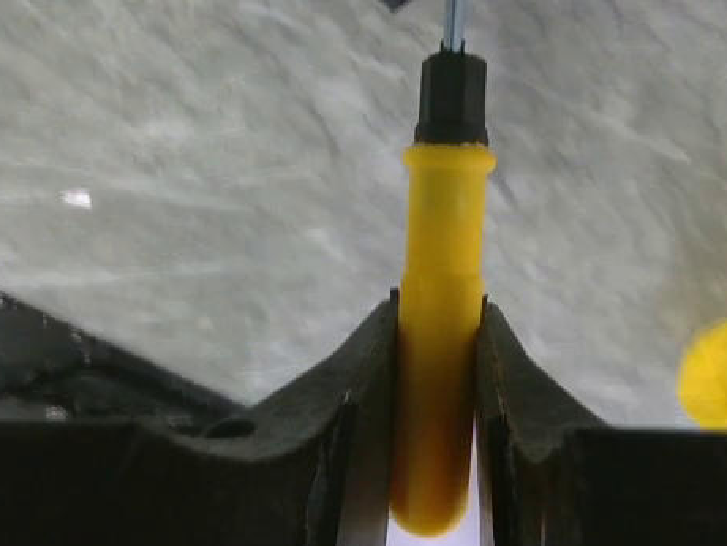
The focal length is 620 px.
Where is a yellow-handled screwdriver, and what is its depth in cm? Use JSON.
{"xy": [452, 162], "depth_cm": 11.1}
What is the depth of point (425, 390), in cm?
11.2
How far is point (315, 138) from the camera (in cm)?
19.5
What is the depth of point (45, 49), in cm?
16.1
